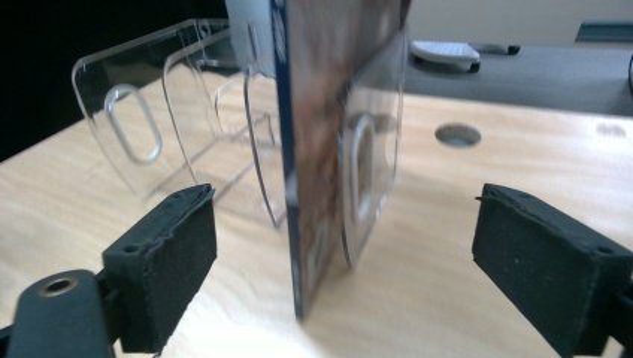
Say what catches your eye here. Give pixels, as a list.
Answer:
- book [306,149]
- acrylic dividers [141,127]

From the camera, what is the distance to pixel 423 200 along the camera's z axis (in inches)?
11.73

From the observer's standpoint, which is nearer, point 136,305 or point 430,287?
point 136,305

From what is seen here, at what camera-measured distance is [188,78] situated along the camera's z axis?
1.022 ft

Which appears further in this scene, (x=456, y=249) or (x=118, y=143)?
(x=118, y=143)

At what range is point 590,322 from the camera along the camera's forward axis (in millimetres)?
62

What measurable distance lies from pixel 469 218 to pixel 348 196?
0.428ft

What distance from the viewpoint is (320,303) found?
233mm

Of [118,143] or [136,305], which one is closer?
[136,305]

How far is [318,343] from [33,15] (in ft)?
5.021

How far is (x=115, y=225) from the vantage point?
0.323 m

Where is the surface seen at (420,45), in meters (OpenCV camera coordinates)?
(0.583, -0.745, 1.787)

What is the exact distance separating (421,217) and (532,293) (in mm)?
213

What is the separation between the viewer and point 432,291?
0.229 m

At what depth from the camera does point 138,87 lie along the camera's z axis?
0.309 metres

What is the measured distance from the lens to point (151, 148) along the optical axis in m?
0.345

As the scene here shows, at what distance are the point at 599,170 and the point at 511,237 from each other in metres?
0.312

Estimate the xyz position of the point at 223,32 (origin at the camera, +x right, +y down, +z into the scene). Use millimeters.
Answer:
(-93, -151, 328)
